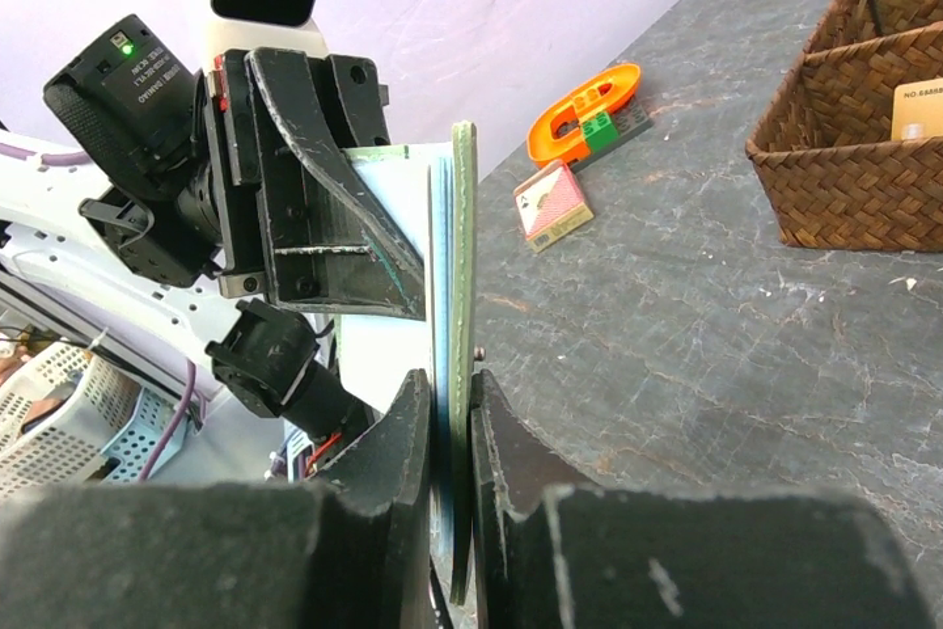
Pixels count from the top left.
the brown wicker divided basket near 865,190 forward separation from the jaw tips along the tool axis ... 16.1cm
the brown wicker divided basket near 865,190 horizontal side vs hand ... right
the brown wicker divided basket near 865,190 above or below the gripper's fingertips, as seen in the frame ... above
